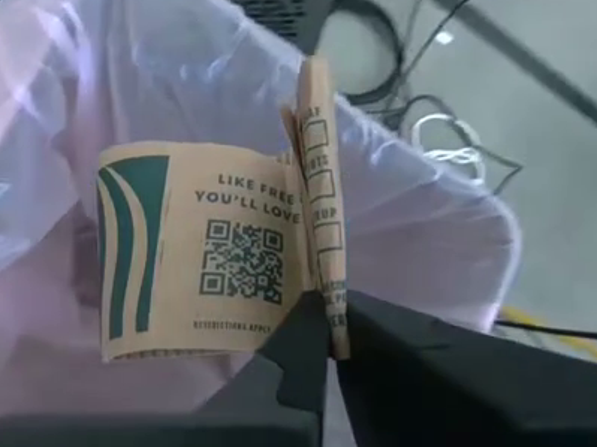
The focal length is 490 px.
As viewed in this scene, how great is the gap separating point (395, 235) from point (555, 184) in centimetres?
158.5

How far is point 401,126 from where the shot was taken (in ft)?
4.540

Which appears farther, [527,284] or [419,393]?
[527,284]

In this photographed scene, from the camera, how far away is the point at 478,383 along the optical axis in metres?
0.055

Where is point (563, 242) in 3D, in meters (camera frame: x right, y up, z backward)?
(0.873, -0.064, -1.623)

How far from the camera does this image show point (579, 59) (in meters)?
1.672

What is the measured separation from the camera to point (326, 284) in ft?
0.317

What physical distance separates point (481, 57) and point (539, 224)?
0.565 meters

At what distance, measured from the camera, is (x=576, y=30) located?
5.476 feet

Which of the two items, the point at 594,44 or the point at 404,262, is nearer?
the point at 404,262

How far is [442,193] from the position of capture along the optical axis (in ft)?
0.738

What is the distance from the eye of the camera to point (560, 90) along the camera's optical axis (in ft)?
5.359

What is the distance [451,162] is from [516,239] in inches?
50.76

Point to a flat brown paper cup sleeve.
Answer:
(196,254)

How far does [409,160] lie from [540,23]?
1702mm

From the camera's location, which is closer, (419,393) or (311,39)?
(419,393)

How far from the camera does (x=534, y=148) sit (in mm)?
1585

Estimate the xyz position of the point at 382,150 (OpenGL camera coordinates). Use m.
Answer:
(0.036, 0.032, -0.212)
